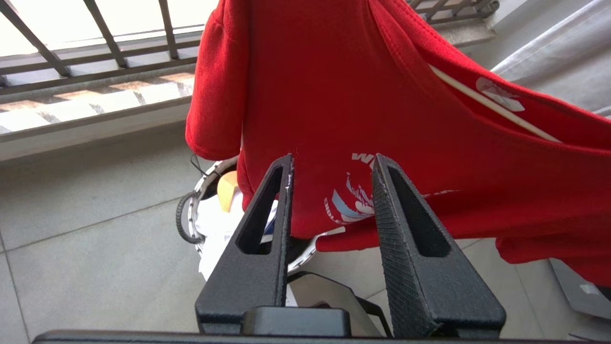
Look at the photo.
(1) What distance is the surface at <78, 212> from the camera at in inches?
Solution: about 40.3 inches
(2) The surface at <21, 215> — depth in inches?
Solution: about 38.1 inches
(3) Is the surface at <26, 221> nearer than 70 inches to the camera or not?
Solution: yes
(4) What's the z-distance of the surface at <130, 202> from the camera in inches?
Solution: about 42.6 inches
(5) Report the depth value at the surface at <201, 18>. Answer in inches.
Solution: about 35.2 inches
